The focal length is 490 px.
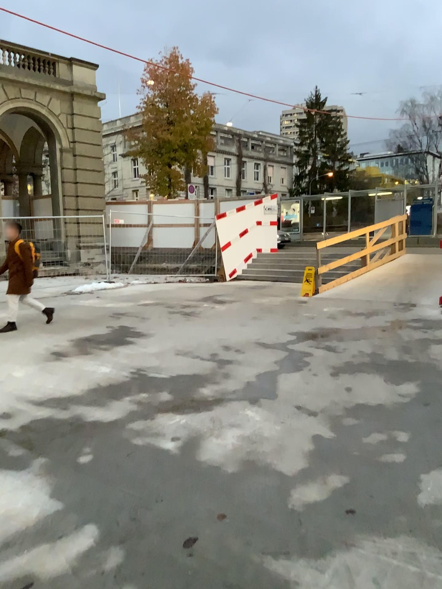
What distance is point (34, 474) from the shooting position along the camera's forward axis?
9.80 feet

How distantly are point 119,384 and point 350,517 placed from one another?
2.76 m

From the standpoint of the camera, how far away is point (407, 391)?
411cm

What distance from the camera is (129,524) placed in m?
2.44

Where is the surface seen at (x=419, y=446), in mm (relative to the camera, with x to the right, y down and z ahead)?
(1277, 1017, 3141)

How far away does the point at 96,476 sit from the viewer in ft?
9.58

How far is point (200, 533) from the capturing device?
234cm

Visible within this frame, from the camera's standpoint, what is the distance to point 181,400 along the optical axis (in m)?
4.18

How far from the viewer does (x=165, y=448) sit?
325 centimetres

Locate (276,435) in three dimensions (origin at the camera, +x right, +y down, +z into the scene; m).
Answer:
(0.39, 1.02, 3.41)

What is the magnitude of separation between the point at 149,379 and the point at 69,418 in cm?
107

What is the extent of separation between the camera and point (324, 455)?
121 inches

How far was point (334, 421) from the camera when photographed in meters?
3.60

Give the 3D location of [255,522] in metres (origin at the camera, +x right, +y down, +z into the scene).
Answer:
(0.17, 1.15, 2.41)

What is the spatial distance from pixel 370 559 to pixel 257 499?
67 cm
